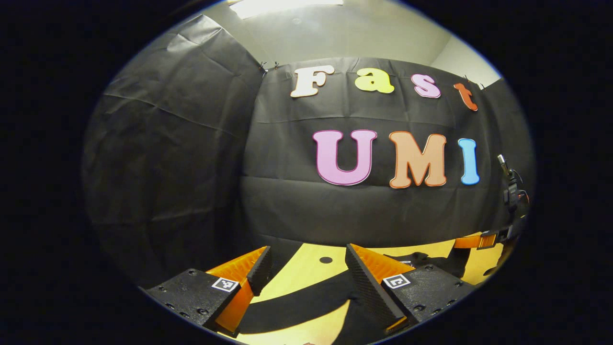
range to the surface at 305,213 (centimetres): 72
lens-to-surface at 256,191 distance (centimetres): 80
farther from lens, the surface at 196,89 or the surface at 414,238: surface at 414,238
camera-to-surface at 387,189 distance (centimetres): 61
